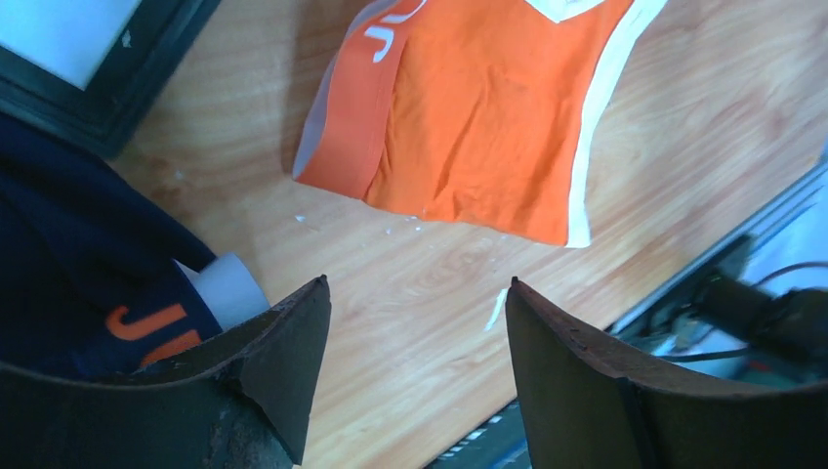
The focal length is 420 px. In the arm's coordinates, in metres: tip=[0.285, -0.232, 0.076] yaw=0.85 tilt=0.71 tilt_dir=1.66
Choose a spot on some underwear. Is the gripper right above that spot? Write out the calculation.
Underwear: at (467, 88)
Spot straight below the gripper: (344, 226)
Gap right in the image: about 0.060 m
Gap up in the image: about 0.062 m
Image right, in the arm's axes = (cos(yaw), sin(yaw)) = (cos(0.85), sin(0.85)) = (0.660, 0.751)
Image up, in the arm's axes = (-sin(yaw), cos(yaw)) = (-0.751, 0.660)
Move = gap right * image right + gap up * image up = 0.060 * (0.660, 0.751) + 0.062 * (-0.751, 0.660) = (-0.007, 0.086) m
Goal = tip + move = (0.285, -0.232) + (-0.007, 0.086) = (0.278, -0.146) m
Distance to move = sqrt((-0.007)^2 + 0.086^2) = 0.086 m
Lined up (within 0.02 m)? 0.086 >= 0.02, so no
